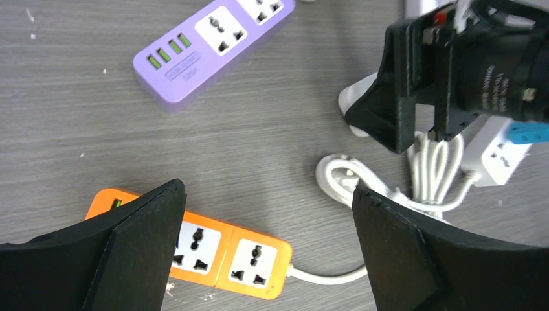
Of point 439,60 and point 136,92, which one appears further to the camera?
point 136,92

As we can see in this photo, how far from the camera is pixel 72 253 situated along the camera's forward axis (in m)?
0.064

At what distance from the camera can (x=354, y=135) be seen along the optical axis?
311 mm

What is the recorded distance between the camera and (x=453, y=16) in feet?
0.584

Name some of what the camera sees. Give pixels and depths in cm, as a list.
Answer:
- orange power strip (223, 249): 22.0 cm

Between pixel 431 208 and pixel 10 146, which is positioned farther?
pixel 431 208

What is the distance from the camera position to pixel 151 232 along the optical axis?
10.6cm

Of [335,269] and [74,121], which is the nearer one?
[74,121]

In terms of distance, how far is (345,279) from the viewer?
0.279m

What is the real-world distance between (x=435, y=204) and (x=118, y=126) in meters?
0.323

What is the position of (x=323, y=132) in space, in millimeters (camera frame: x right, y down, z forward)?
(52, -25, 298)

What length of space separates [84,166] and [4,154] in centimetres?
5.2

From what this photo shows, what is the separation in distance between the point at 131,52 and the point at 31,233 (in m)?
0.163

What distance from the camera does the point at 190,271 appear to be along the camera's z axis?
21.1 centimetres

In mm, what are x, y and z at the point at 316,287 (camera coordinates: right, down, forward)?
(42, 130, 275)

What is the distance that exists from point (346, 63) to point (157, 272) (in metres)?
0.289

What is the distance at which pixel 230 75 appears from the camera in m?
0.272

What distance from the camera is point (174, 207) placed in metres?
0.130
